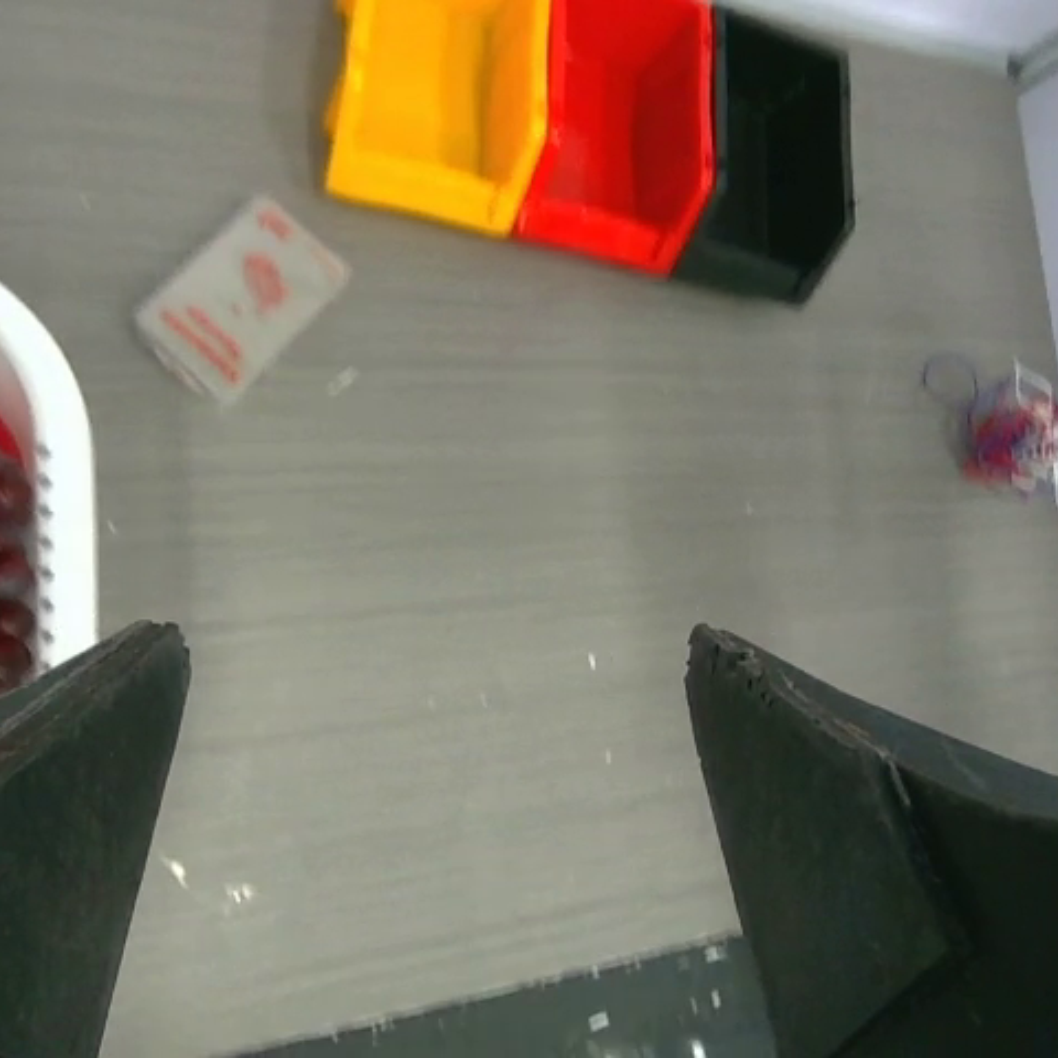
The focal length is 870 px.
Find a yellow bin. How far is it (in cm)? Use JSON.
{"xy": [435, 122], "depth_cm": 57.6}
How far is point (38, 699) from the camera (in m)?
0.104
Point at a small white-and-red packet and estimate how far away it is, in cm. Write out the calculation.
Pixel: (258, 285)
Edge pixels: (172, 371), (305, 232)
Size in the image = √((305 − 172)² + (371 − 232)²) = 192 px
Real size ≈ 11.4 cm
Depth = focal length × real size / size in the image = 870 × 11.4 / 192 = 51.7 cm
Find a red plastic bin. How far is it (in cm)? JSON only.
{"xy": [624, 175], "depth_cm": 63.0}
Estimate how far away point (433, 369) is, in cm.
55.4
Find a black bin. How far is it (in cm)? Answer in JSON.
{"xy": [776, 219], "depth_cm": 65.5}
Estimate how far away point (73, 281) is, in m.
0.482
